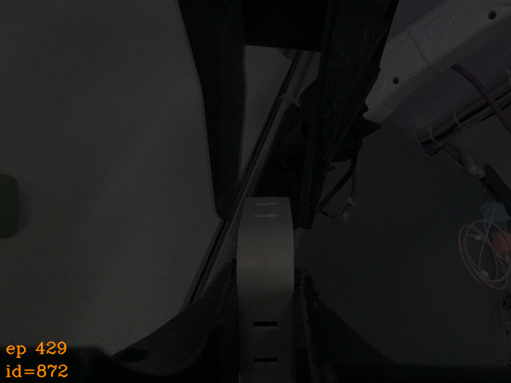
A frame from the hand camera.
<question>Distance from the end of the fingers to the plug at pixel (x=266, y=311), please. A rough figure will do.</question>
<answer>That's about 1 inch.</answer>
